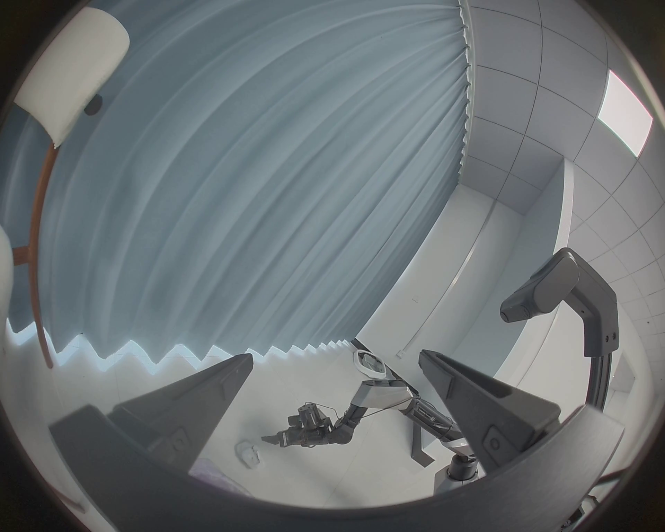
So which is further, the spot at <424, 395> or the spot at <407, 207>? The spot at <424, 395>
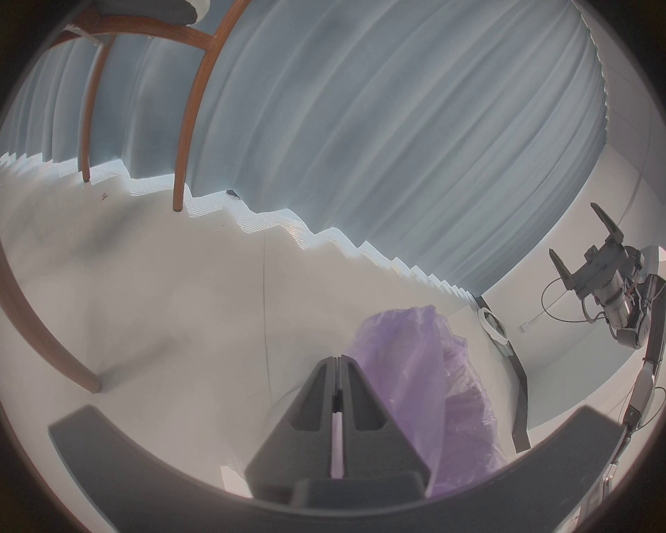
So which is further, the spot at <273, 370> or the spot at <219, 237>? The spot at <219, 237>
